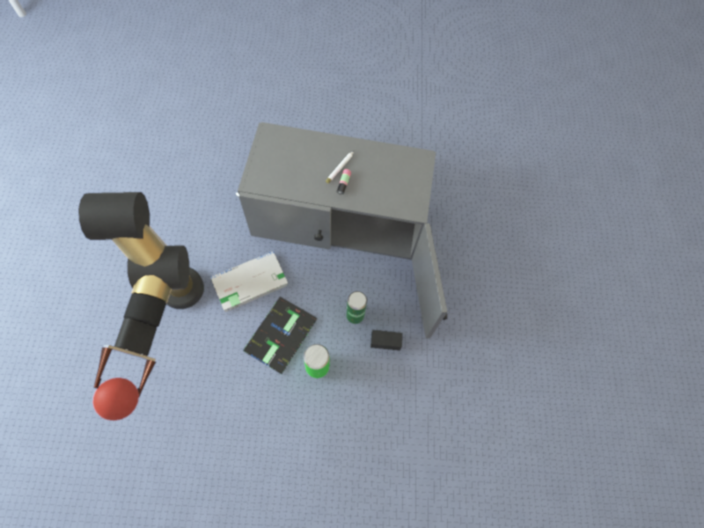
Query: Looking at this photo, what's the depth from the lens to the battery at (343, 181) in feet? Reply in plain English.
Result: From where the picture was taken, the battery at (343, 181) is about 4.5 feet away.
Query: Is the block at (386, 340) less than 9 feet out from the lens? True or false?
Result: True
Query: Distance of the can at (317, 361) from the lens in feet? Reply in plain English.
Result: The distance from the camera to the can at (317, 361) is 4.2 feet.
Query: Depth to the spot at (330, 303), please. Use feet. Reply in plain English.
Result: From the viewpoint of this photo, the spot at (330, 303) is 4.9 feet away.
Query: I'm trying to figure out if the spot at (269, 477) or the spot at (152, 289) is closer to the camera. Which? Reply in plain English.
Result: From the camera's viewpoint, the closer of the spot at (269, 477) and the spot at (152, 289) is the spot at (152, 289).
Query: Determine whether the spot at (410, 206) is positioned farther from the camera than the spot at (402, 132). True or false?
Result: False
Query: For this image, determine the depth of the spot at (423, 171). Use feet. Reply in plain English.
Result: In camera coordinates, the spot at (423, 171) has a depth of 4.6 feet.
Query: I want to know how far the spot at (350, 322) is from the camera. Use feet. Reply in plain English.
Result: The photo places the spot at (350, 322) at a depth of 4.8 feet.
